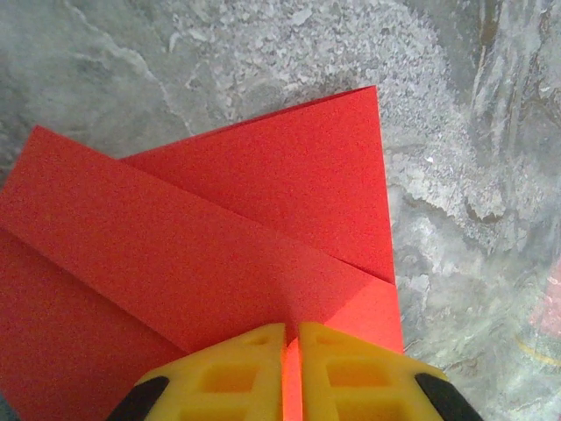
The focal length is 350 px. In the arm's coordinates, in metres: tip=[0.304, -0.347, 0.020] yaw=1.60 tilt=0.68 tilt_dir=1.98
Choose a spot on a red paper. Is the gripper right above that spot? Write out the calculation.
Red paper: at (127, 259)
Going straight down, the gripper lands at: (283, 336)
Offset right in the image ≈ -0.039 m
Offset up in the image ≈ 0.032 m
Image right, in the arm's axes = (cos(yaw), sin(yaw)) = (cos(1.60), sin(1.60)) = (-0.029, 1.000)
Image up, in the arm's axes = (-sin(yaw), cos(yaw)) = (-1.000, -0.029)
Move = offset right * image right + offset up * image up = -0.039 * (-0.029, 1.000) + 0.032 * (-1.000, -0.029) = (-0.031, -0.040) m
Target = tip + move = (0.304, -0.347) + (-0.031, -0.040) = (0.273, -0.387) m
Length of the move = sqrt((-0.031)^2 + (-0.040)^2) = 0.051 m
Lined up (within 0.02 m)? 0.051 >= 0.02, so no
